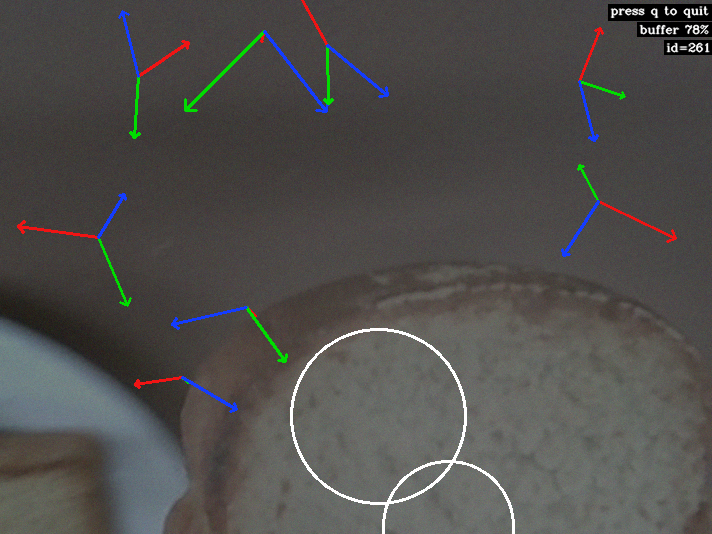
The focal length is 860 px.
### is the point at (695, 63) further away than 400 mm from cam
no

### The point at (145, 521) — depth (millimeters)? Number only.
261

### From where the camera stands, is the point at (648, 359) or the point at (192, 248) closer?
point at (648, 359)

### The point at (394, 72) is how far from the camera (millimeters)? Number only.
271

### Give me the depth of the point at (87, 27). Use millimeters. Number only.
243

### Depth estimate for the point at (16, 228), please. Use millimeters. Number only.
253

